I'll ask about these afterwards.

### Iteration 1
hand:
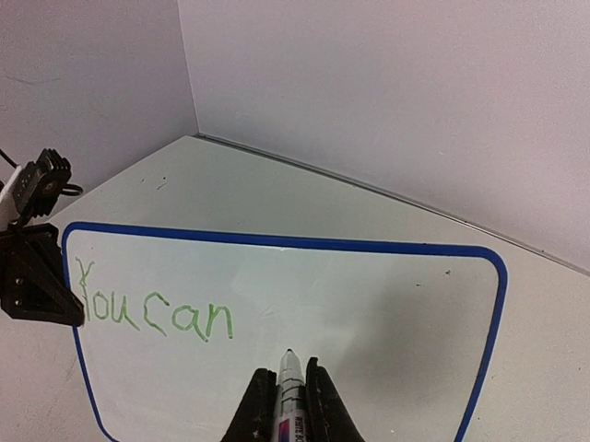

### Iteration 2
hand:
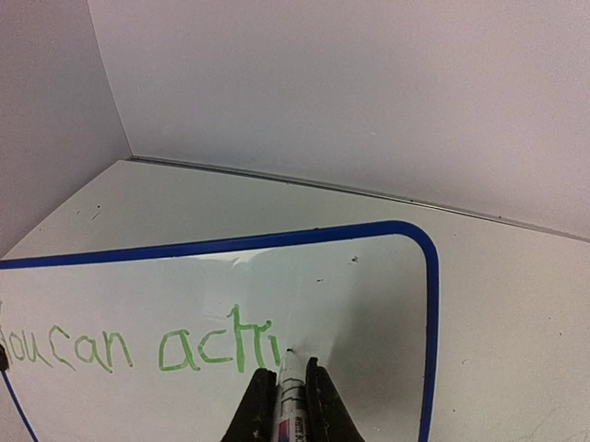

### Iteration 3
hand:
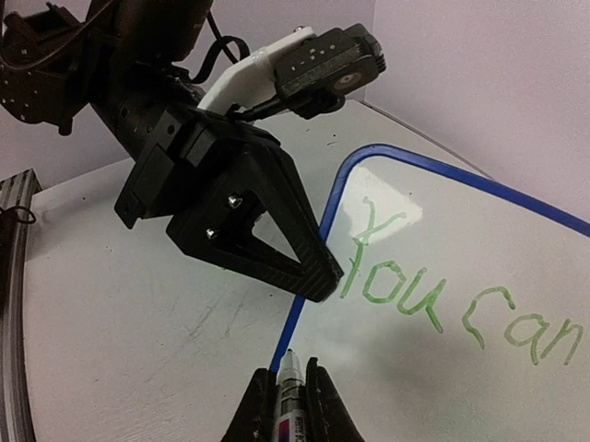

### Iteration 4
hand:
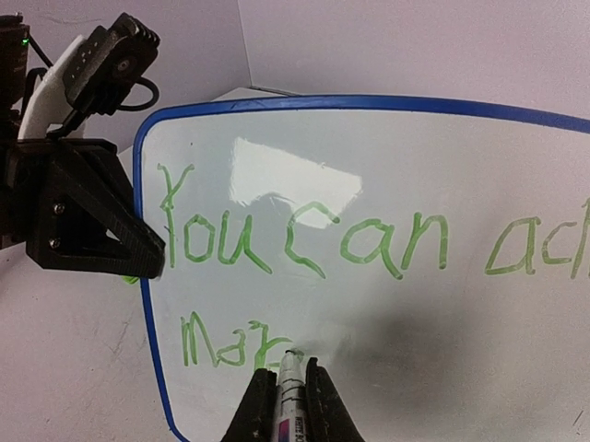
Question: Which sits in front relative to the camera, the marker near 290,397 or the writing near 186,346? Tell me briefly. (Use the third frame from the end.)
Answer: The marker, it seems.

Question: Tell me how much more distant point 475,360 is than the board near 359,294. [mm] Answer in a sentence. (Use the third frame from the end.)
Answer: Point 475,360 is farther by 127mm.

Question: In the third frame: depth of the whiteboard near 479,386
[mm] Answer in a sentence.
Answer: The whiteboard near 479,386 sits about 119mm away.

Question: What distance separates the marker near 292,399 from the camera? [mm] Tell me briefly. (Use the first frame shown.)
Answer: Somewhere near 74mm.

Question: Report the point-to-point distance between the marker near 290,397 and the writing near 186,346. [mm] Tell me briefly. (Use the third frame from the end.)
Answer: Estimated: 83mm.

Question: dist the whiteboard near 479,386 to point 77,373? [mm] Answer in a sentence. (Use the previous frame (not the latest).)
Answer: It's about 313mm.

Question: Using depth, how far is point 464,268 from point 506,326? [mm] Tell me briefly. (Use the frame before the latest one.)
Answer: Just about 35mm.

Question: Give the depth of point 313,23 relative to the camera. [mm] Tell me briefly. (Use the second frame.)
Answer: Depth: 391mm.

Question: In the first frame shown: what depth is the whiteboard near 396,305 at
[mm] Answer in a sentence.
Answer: The whiteboard near 396,305 sits about 159mm away.

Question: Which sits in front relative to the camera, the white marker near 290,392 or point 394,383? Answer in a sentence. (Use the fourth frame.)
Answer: That's the white marker near 290,392.

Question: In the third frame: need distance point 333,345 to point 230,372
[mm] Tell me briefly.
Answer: About 133mm, straight-line.

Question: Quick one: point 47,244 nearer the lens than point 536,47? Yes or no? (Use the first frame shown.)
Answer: yes

